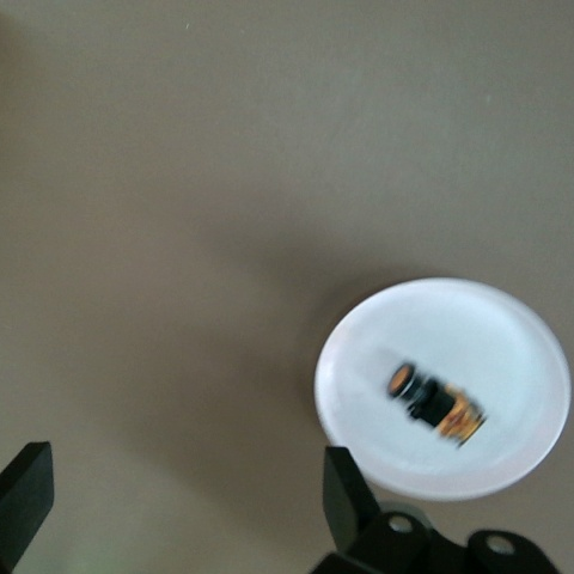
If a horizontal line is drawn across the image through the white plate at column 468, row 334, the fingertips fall below it.
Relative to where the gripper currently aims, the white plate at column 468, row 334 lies 20.5 cm right and 0.1 cm up.
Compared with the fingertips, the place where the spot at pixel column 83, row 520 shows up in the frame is lower.
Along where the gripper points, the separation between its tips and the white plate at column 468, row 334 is 19.7 cm.
